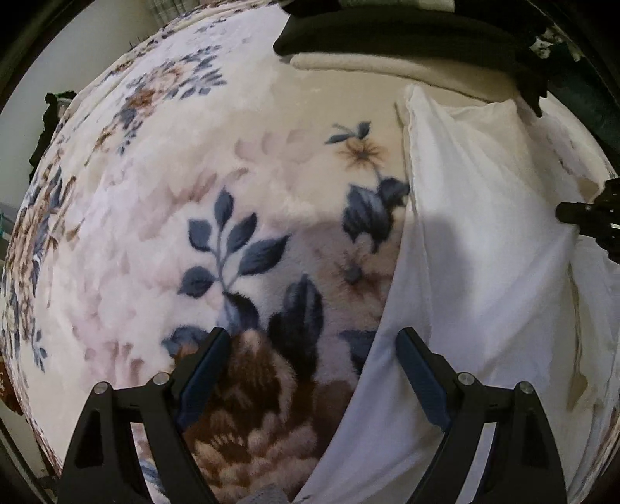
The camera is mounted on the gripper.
(1) How much distance separates the camera from point (200, 179)? Roughly is fine. Answer in a sentence.
Solution: That's 144 mm.
(2) How far away from the viewer does point (283, 125) sit? Roughly is fine. Tell me briefly.
Solution: Maybe 155 mm.
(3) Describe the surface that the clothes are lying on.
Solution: They are lying on a soft, pale blanket printed with flowers and dark leaves, which looks like it covers a bed.
(4) I'd like to know how much farther the plush floral blanket seen at (240, 216) is than point (358, 390) from where the camera is. Roughly is fine. Answer in a sentence.
Solution: It's 29 mm deeper.
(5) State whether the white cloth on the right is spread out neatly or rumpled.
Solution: The white cloth is rumpled, with loose folds and creases in it.
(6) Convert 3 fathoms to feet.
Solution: 3 fathoms is 18 feet, since one fathom is 6 feet.
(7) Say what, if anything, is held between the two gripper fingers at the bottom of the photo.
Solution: Nothing is clearly held between the two fingers, which are spread wide apart.
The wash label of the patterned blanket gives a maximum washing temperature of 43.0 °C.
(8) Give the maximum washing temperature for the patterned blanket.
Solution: 43.0 °C
